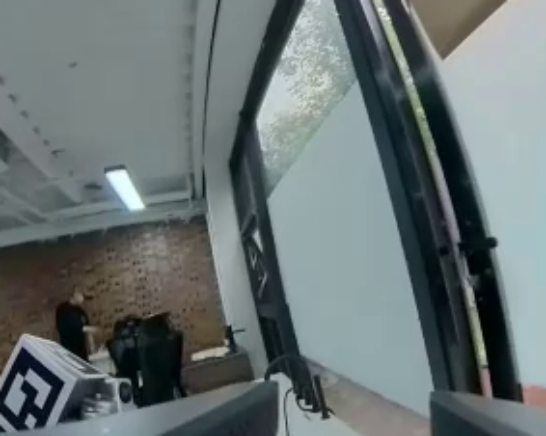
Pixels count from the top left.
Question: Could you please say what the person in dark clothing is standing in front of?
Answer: The person is standing in front of the brick wall.

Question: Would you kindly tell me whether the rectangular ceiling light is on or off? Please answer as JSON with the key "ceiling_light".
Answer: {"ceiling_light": "on"}

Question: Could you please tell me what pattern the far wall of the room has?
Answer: The far wall has a brick pattern in brownish tones.

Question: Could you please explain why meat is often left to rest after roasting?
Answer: Resting lets the juices settle back through the meat, so less is lost when it is carved.

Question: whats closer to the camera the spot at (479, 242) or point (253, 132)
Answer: spot at (479, 242)

